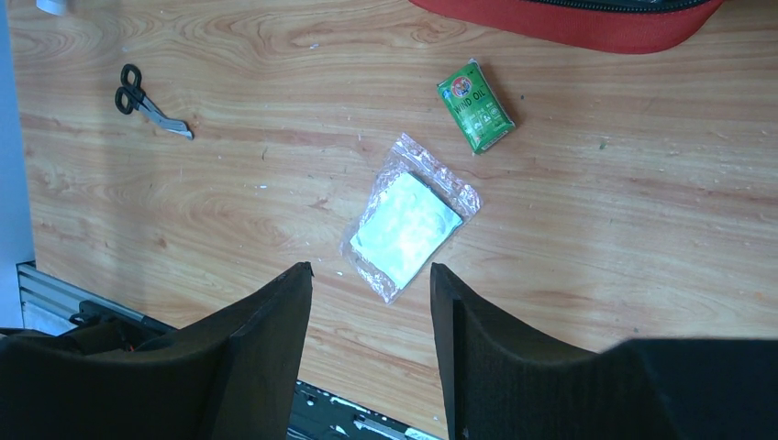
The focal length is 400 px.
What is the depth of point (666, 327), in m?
0.274
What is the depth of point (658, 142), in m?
0.261
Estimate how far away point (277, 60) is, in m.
0.388
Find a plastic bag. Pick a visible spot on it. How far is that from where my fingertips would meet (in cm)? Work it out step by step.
Where the fingertips would meet: pixel (369, 270), depth ≈ 14.9 cm
Plastic bag: pixel (422, 202), depth ≈ 33.5 cm
Forward = object depth - fingertip depth = 33.5 - 14.9 = 18.6 cm
Right of the fingertips ≈ 3.7 cm
Down from the fingertips ≈ -3.3 cm
Total distance = sqrt(forward^2 + right^2 + down^2) = sqrt(18.6^2 + 3.7^2 + (-3.3)^2) = 19.2 cm
